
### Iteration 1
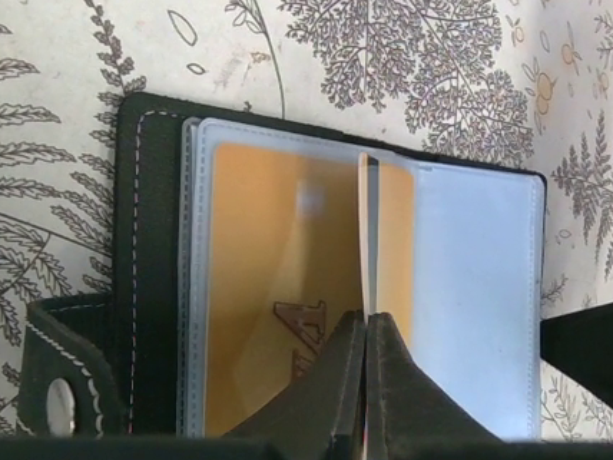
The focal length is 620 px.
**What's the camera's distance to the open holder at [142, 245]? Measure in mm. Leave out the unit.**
132

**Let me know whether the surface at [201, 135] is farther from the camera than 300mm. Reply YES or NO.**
NO

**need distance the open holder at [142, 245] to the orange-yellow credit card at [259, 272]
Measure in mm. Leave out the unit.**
27

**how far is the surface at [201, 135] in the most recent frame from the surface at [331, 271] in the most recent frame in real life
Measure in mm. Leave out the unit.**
46


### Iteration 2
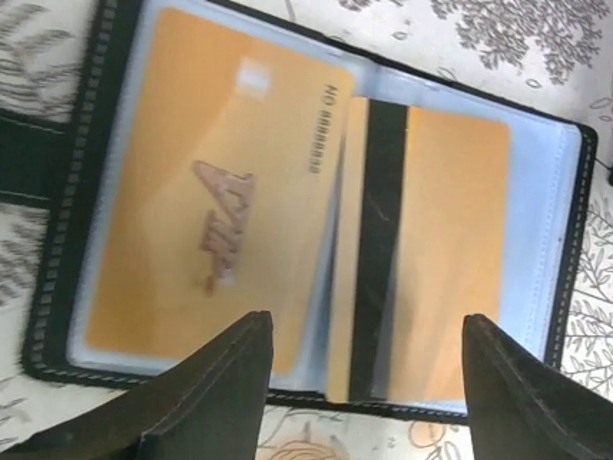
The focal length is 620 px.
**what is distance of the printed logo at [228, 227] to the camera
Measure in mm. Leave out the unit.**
162

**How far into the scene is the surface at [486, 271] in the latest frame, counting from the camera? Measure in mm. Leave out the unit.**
183

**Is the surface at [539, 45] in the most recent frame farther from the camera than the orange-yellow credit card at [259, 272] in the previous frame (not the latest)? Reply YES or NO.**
YES

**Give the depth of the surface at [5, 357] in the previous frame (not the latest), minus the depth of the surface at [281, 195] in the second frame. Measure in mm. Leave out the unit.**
-45

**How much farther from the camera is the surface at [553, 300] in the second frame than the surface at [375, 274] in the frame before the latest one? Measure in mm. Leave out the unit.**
33

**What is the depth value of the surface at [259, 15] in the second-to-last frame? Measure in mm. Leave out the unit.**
156

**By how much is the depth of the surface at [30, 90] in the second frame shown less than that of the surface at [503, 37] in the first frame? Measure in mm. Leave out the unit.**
61

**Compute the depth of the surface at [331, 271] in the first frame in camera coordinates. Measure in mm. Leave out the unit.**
157

